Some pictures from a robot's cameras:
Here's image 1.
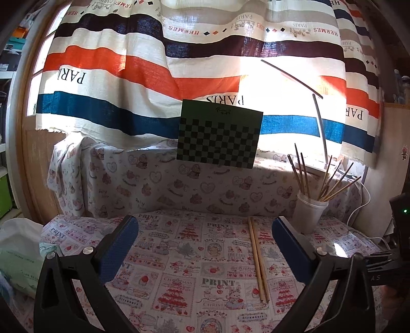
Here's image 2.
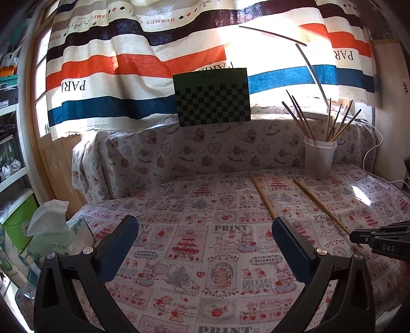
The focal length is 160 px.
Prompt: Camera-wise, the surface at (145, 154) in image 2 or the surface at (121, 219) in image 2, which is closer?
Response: surface at (121, 219) in image 2

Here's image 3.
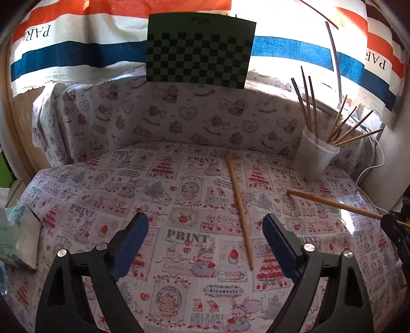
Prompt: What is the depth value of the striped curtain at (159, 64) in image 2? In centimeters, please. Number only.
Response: 34.8

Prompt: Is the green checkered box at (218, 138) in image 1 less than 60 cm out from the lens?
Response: yes

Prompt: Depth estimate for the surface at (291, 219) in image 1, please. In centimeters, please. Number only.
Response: 39.5

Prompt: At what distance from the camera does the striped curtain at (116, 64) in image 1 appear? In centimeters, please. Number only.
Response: 28.9

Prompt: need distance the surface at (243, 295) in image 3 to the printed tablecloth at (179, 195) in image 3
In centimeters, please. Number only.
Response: 16.9

